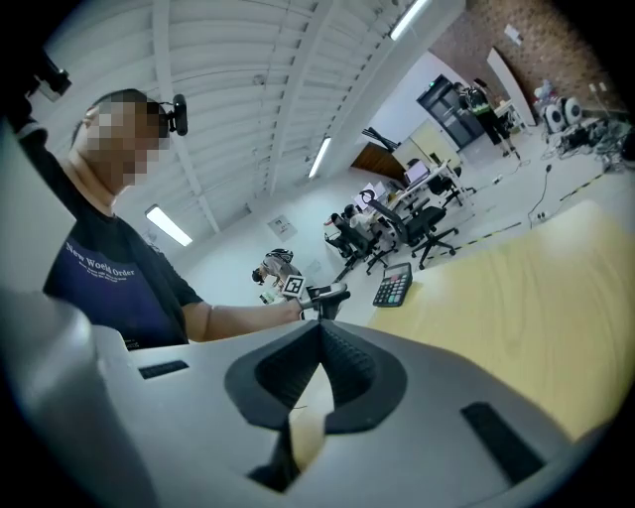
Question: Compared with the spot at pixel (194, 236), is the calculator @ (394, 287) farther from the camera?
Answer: No.

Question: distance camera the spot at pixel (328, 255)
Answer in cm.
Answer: Roughly 370.2 centimeters.

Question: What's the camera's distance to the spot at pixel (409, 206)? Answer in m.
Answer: Roughly 1.742 meters.

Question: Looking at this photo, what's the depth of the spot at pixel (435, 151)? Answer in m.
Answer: Roughly 3.428 meters.

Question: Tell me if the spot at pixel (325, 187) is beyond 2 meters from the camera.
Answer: Yes.

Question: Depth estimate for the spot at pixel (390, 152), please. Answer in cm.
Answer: Roughly 472.0 centimeters.

